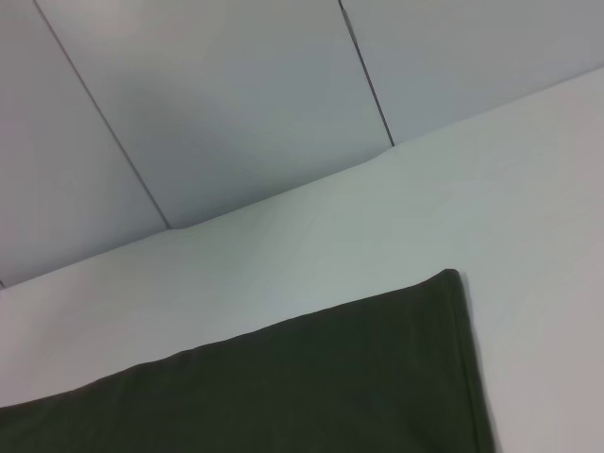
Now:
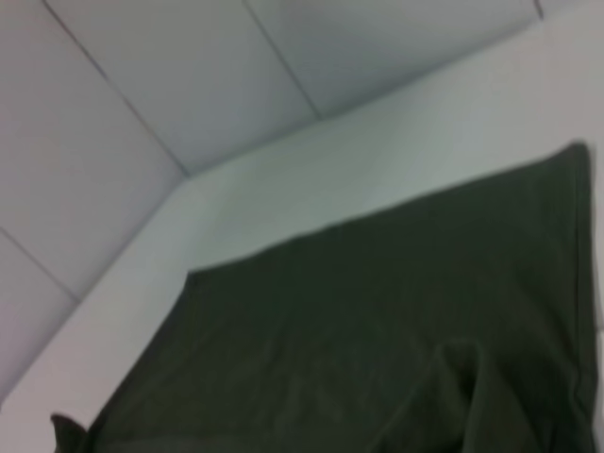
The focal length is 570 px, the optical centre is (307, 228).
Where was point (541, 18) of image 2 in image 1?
[392, 145]
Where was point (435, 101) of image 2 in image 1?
[296, 217]
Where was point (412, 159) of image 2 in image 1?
[276, 278]
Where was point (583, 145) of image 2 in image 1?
[454, 270]
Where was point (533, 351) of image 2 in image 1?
out of view
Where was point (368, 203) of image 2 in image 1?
[227, 326]
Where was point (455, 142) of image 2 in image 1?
[321, 261]
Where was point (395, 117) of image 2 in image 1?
[255, 231]
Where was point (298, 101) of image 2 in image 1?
[146, 208]
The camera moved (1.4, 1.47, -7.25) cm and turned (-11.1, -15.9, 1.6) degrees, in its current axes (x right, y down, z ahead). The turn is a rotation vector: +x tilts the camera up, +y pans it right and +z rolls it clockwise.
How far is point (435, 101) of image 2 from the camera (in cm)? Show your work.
In image 1: (296, 217)
Lens distortion: small
Without the rotation = (296, 217) rotated by (11.1, 15.9, -1.6) degrees = (458, 100)
Shift in x = 458 − 435 = 23 px
Pixels from centre = 458 − 307 = 151 px
Depth = (focal length × move right − pixels from centre × move ahead) / shift = (570 × 1.4 − 151 × (-7.25)) / 23 = (798 − (-1094.75)) / 23 = 1892.75 / 23 = 82.3 cm
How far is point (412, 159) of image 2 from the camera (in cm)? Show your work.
In image 1: (276, 278)
Lens distortion: small
Without the rotation = (276, 278) rotated by (11.1, 15.9, -1.6) degrees = (437, 165)
Shift in x = 437 − 412 = 25 px
Pixels from centre = 437 − 307 = 130 px
Depth = (focal length × move right − pixels from centre × move ahead) / shift = (570 × 1.4 − 130 × (-7.25)) / 25 = (798 − (-942.5)) / 25 = 1740.5 / 25 = 69.6 cm
